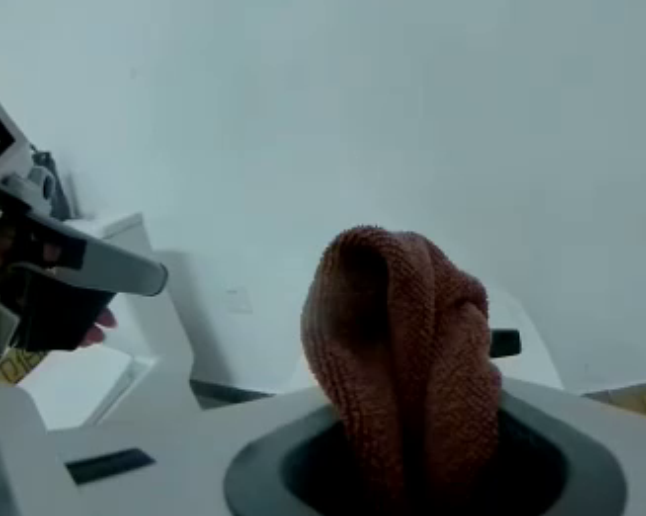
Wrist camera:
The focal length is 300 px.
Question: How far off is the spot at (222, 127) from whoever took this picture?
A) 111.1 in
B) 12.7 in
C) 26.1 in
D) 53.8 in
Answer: C

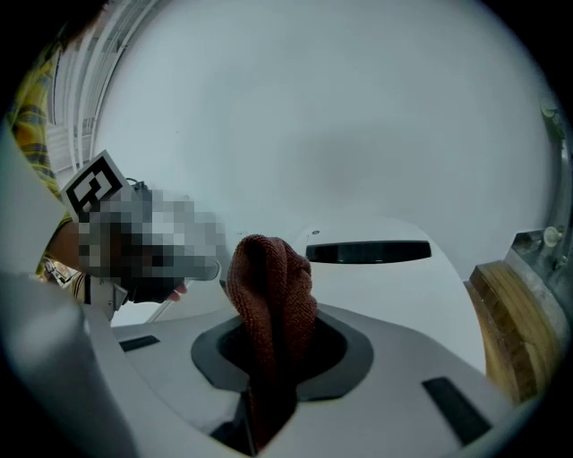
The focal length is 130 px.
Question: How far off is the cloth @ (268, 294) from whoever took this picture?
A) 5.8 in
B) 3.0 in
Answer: B

